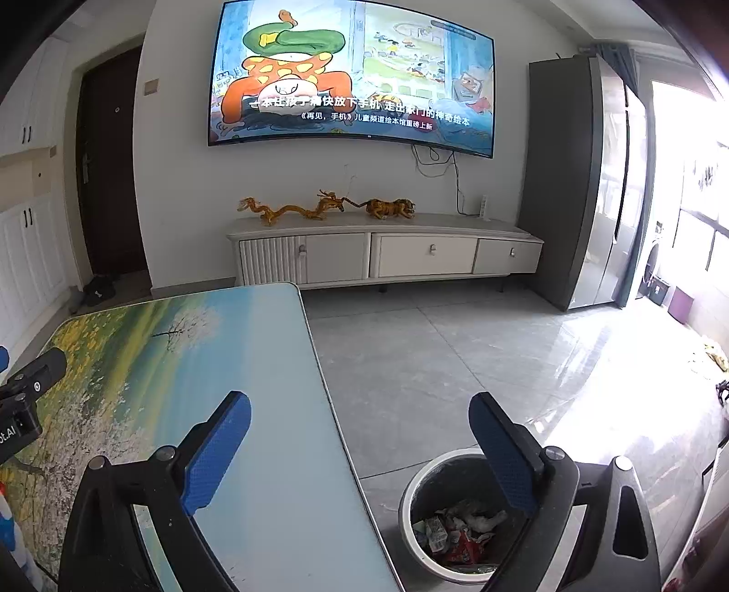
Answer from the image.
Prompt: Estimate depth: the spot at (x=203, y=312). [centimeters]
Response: ~41.9 cm

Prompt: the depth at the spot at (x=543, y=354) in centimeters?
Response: ~111.0 cm

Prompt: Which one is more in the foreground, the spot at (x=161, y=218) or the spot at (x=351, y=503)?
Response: The spot at (x=351, y=503)

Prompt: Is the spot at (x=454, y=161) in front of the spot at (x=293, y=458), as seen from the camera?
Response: Nope

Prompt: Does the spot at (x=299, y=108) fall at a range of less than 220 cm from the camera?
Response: Yep

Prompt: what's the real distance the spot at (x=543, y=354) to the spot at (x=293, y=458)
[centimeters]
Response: ~127.9 cm

